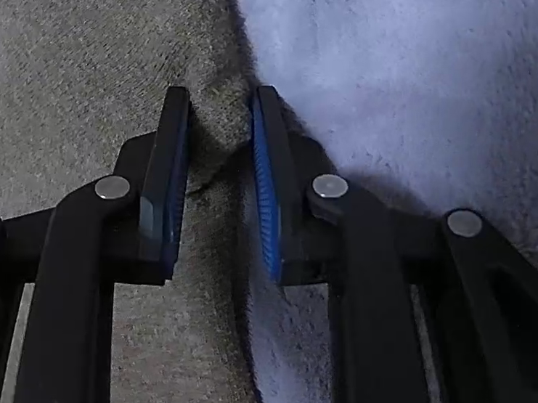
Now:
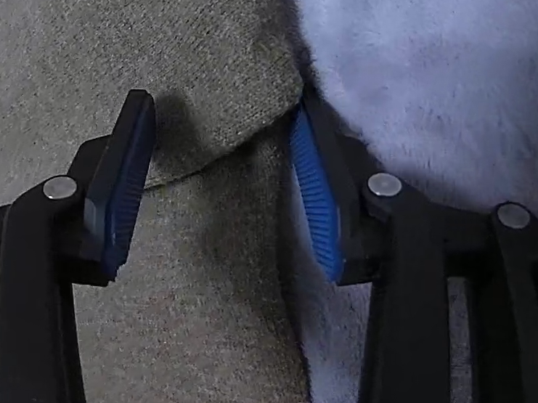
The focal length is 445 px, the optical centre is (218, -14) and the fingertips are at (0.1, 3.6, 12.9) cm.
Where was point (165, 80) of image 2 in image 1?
[136, 117]
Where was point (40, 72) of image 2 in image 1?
[6, 106]
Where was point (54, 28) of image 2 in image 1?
[18, 64]
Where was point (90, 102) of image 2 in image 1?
[55, 136]
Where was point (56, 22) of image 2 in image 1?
[20, 58]
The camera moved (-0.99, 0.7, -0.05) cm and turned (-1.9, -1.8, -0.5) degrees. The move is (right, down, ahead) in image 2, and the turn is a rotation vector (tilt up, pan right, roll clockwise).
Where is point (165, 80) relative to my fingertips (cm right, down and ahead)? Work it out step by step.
In image 1: (136, 117)
Lens distortion: too large to triangulate
Depth ~ 12.0 cm
Right of the camera = (x - centre x) * depth / focal length = (165 - 218) * 12.0 / 445 = -1.4 cm
Down from the camera = (y - centre y) * depth / focal length = (80 - (-14)) * 12.0 / 445 = 2.5 cm
From the fingertips = (right, down, depth) - fingertips = (-1.4, 2.5, 12.0) - (0.1, 3.6, 12.9) = (-1.5, -1.1, -0.9) cm
If I closed now, would that point be between the fingertips? maybe
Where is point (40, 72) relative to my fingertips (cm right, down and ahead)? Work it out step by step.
In image 1: (6, 106)
Lens distortion: too large to triangulate
Depth ~ 15.4 cm
Right of the camera ~ -6.6 cm
Down from the camera ~ 3.2 cm
From the fingertips = (right, down, depth) - fingertips = (-6.6, 3.2, 15.4) - (0.1, 3.6, 12.9) = (-6.7, -0.4, 2.5) cm
If I closed now, would that point be between the fingertips? no
